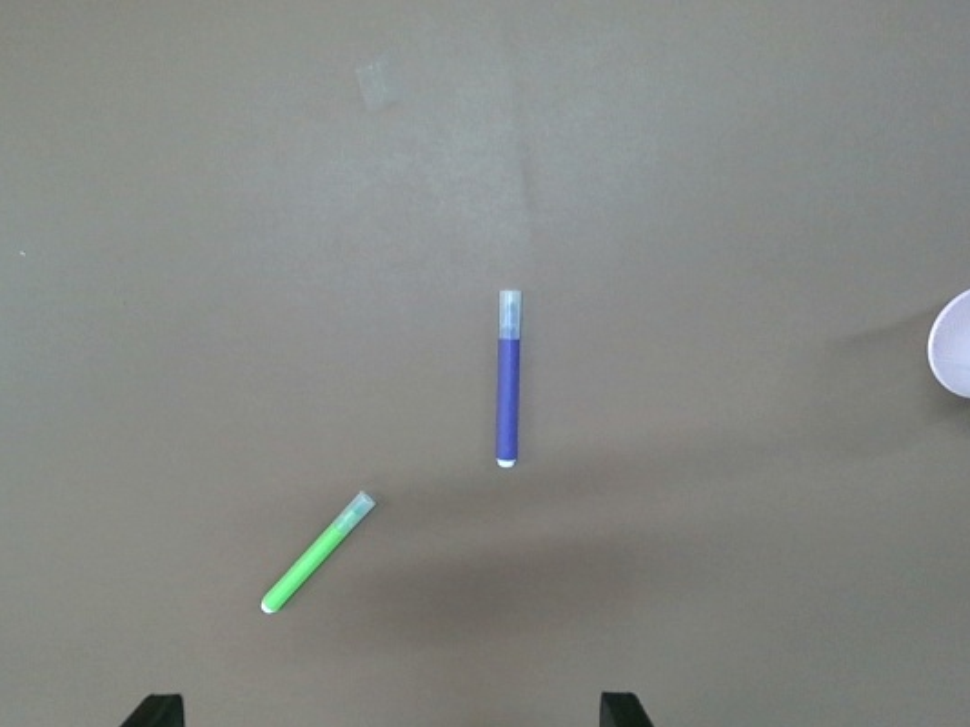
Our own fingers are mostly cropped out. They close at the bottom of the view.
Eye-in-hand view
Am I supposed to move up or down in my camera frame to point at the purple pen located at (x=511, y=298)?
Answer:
up
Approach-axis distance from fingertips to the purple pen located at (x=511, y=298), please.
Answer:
14.4 inches
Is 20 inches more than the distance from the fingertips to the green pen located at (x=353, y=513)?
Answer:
yes
